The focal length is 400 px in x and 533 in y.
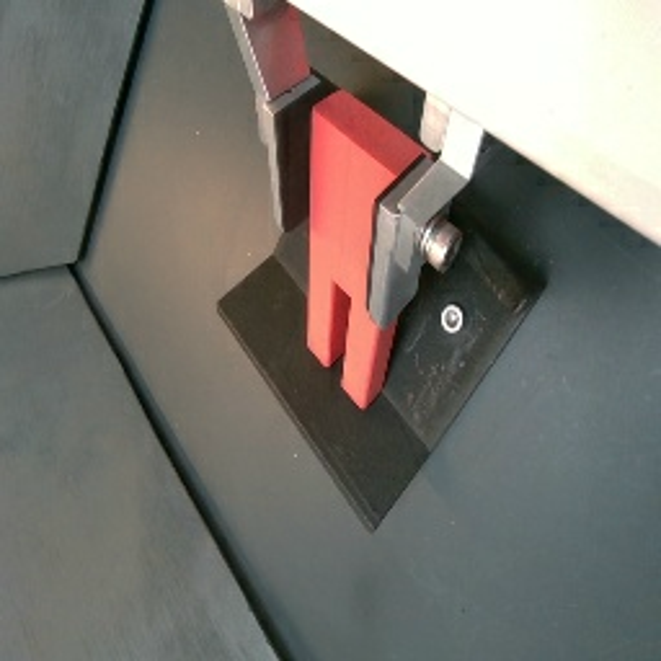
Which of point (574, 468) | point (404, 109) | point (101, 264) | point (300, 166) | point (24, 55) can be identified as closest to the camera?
point (300, 166)

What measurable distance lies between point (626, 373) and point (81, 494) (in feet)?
1.088

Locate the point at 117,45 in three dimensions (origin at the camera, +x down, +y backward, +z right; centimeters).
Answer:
(-15.4, -28.6, -14.8)

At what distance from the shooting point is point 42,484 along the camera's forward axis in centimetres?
29.2

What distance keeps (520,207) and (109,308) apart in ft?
1.035

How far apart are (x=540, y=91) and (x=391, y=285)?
2.46 inches

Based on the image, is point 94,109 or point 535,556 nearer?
point 535,556

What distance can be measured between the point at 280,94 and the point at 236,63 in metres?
0.140

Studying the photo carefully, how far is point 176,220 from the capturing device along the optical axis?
11.28 inches

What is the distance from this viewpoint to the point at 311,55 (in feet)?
0.719

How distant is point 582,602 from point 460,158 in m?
0.159

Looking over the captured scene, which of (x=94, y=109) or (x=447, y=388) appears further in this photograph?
(x=94, y=109)

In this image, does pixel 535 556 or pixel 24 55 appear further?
pixel 24 55

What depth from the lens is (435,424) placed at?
192 millimetres

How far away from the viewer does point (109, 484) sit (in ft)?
0.958

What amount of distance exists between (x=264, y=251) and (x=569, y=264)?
0.161m

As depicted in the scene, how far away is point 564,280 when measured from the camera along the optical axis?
6.50 inches

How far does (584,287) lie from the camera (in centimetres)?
16.2

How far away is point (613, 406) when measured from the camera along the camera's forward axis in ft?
0.523

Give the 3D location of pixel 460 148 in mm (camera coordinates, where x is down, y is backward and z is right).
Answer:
(-33, -97, 33)

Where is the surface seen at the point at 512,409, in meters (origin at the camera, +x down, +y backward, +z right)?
(0.026, -0.180, 0.085)

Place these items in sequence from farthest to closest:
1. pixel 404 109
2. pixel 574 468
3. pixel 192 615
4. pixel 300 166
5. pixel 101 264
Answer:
1. pixel 101 264
2. pixel 192 615
3. pixel 404 109
4. pixel 574 468
5. pixel 300 166

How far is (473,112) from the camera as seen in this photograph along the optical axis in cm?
7.3
